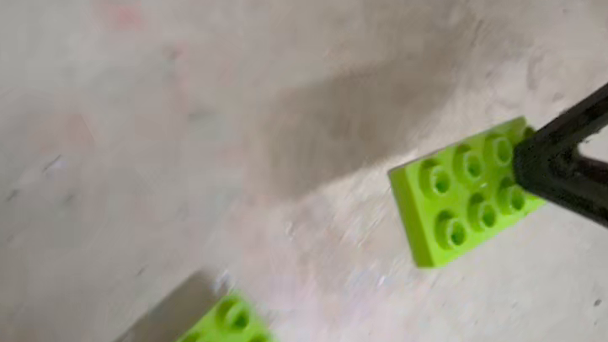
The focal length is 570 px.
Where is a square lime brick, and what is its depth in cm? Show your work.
Location: (460, 194)
Endpoints: (452, 145), (490, 236)
Apparent size = √((490 - 452)² + (236 - 145)²) = 99 px
Real size ≈ 3.1 cm
Depth = focal length × real size / apparent size = 570 × 3.1 / 99 = 17.8 cm
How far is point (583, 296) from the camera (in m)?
0.32
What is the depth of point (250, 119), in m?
0.23
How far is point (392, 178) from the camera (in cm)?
18.0
